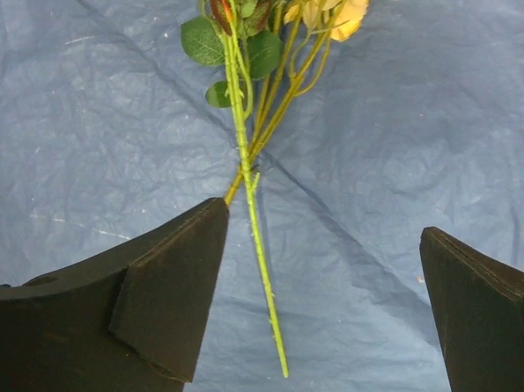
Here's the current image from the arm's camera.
Hey, is the hand aimed at the yellow flower at <313, 5> to within about 3.1 cm?
1. Yes 2. No
1.
How far forward of the tool tip is the yellow flower at <313, 5>, along the tool axis?
1. 16.8 cm 2. 42.7 cm 3. 67.9 cm 4. 26.8 cm
1.
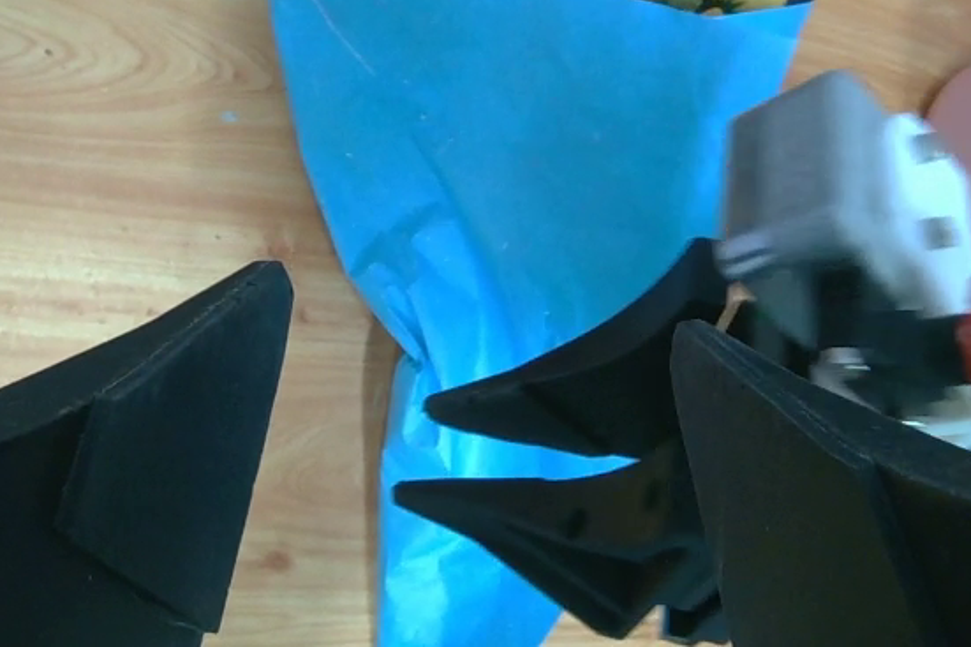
How far forward of the tool tip is the blue paper at <517, 101>, along the tool axis?
1. 18.7 cm 2. 39.8 cm 3. 8.8 cm 4. 4.1 cm
1.
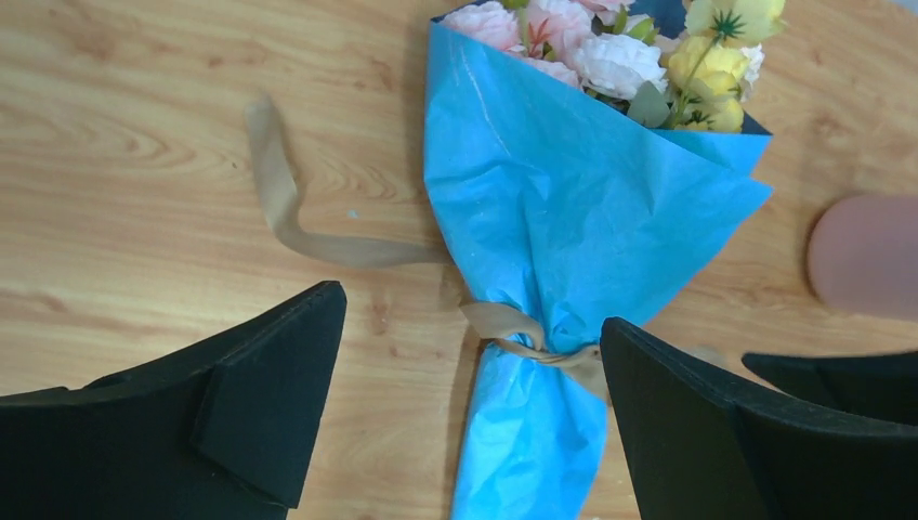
How far forward of the tool tip is the tan ribbon at <498, 322>, along the tool axis?
1. 1.3 cm 2. 2.6 cm 3. 9.8 cm 4. 5.0 cm
3.
